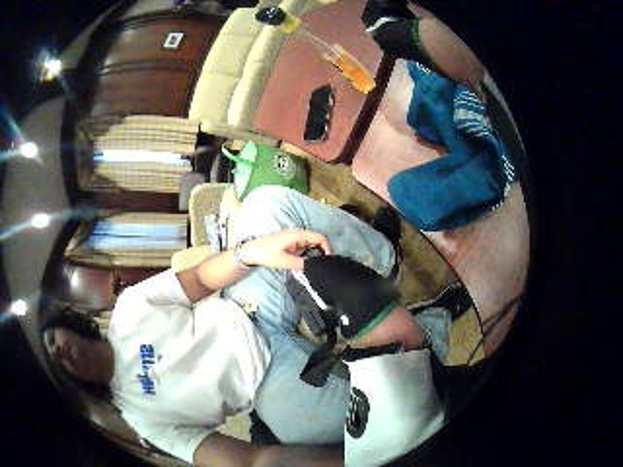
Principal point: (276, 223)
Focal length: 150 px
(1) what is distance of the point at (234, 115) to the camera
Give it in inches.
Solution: It's roughly 38.9 in from the lens.
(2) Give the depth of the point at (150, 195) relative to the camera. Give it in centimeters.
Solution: Approximately 283.6 cm.
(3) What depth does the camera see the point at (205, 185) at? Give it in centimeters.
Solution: 95.7 cm or so.
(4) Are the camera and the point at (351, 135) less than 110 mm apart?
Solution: no
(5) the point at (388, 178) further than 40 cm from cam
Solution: no
